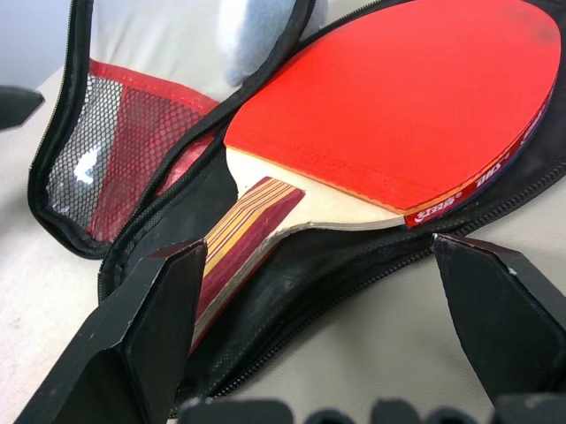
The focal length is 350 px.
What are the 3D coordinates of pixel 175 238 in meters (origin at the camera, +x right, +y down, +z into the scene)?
(-0.054, 0.014, 0.182)

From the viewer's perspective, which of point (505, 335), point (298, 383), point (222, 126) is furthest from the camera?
point (222, 126)

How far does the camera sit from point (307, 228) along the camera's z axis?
0.458ft

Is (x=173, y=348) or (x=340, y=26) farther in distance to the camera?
(x=340, y=26)

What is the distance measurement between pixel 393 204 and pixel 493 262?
0.051m

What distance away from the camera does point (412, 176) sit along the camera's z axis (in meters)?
0.127

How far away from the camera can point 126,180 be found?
0.214 m

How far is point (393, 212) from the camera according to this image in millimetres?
124

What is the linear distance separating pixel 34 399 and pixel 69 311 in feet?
0.624

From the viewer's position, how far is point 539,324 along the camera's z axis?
61mm

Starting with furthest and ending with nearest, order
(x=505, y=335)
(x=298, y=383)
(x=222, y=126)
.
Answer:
(x=222, y=126) > (x=298, y=383) > (x=505, y=335)

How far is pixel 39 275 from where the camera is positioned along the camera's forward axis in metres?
0.251

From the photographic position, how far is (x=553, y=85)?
129 millimetres

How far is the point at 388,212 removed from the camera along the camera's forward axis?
12.5 cm

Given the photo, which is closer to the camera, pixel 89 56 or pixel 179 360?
pixel 179 360

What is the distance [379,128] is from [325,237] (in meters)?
0.053

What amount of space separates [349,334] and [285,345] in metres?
0.025

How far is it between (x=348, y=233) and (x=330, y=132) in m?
0.052

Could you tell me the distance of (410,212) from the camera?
4.76 inches

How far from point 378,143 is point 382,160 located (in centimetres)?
1.0

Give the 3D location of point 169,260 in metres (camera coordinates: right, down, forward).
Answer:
(-0.024, 0.011, 0.078)

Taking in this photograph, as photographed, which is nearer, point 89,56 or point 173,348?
point 173,348

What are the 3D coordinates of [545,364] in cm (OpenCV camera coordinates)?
(4.6, 2.7, 6.0)
